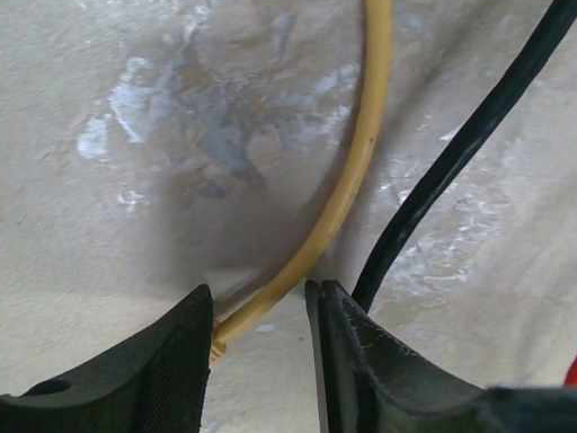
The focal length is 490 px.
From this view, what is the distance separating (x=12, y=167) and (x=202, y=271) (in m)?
0.06

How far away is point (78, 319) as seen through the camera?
153 mm

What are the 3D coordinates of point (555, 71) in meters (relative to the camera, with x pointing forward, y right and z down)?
(0.124, 0.070, -0.038)

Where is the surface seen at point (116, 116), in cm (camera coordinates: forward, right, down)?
(12.2, -4.3, -2.5)

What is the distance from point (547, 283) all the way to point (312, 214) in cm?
8.6

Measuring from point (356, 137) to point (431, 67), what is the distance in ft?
0.08

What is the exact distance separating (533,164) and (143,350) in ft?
0.38

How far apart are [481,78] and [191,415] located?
4.26 inches

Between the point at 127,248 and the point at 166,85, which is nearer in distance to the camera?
the point at 166,85

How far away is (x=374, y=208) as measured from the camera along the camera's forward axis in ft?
0.46

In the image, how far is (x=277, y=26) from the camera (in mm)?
114

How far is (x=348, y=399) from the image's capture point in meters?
0.08

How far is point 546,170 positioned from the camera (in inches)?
5.48

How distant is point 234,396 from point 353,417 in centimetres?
10.6

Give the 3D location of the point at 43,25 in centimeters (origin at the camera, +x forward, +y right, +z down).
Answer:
(11.0, -5.6, -4.4)

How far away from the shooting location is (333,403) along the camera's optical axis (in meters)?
0.11

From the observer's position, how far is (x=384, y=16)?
0.11 metres

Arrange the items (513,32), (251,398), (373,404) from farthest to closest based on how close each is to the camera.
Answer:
(251,398) → (513,32) → (373,404)

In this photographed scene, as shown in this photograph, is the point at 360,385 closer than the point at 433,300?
Yes

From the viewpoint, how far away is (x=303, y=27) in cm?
11.4

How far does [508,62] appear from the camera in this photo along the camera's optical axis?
122 mm

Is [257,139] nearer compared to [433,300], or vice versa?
[257,139]

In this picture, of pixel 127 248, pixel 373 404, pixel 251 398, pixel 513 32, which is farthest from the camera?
pixel 251 398
